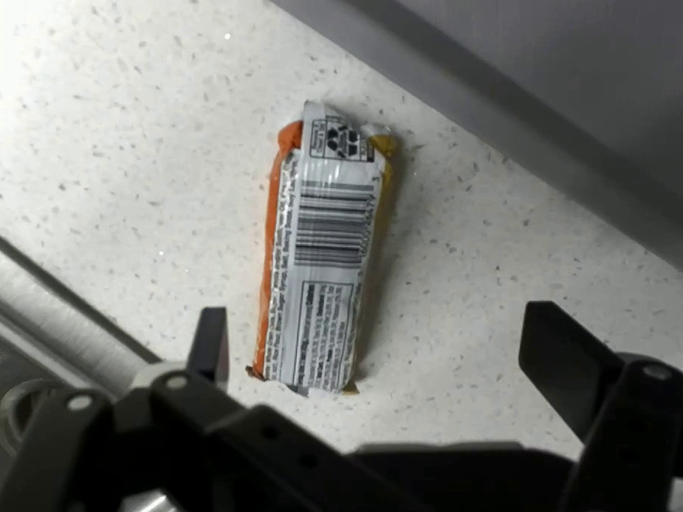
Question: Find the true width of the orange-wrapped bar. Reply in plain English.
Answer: To fit around the orange-wrapped bar, the fingers should spread 4.1 cm.

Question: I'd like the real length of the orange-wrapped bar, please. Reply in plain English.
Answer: Judging from the image, the orange-wrapped bar is about 10.9 cm long.

